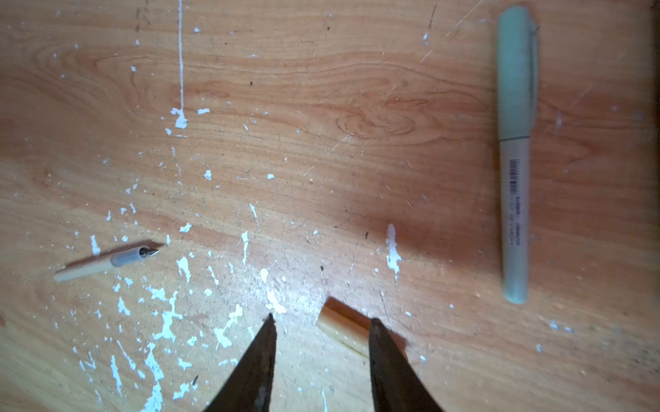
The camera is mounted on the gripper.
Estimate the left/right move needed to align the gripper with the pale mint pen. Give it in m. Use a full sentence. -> The lateral shift required before the jaws line up with the pale mint pen is 0.096 metres to the right.
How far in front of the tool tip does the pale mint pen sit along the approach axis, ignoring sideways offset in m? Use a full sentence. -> Depth-wise, along the approach, the pale mint pen lies in front of the fingers by 0.072 metres.
